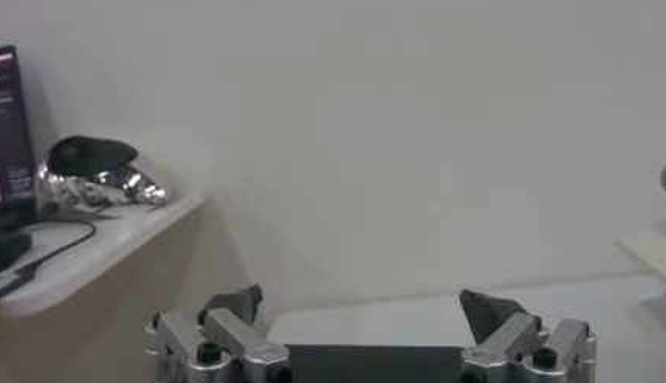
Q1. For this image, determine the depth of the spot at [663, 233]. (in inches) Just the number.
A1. 13.4

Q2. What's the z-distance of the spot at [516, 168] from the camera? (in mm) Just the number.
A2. 680

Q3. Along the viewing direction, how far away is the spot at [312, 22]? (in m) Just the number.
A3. 0.688

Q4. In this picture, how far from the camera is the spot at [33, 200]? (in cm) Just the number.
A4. 77.6

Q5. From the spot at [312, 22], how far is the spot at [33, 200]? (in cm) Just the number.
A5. 49.8

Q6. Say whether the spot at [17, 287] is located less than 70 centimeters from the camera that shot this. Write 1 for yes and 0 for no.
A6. 1

